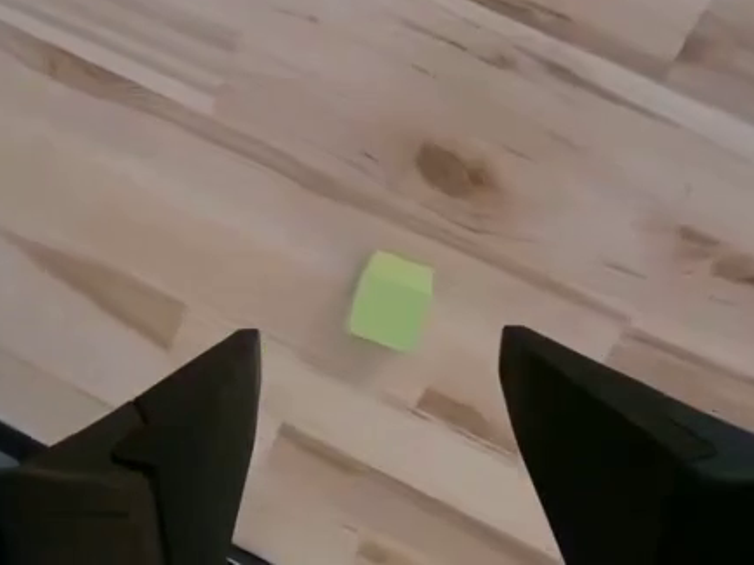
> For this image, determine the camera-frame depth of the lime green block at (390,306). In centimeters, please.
about 23.7 centimetres
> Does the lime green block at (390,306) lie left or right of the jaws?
right
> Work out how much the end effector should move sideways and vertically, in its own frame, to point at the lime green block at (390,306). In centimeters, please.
1.3 centimetres to the right, then 4.9 centimetres down
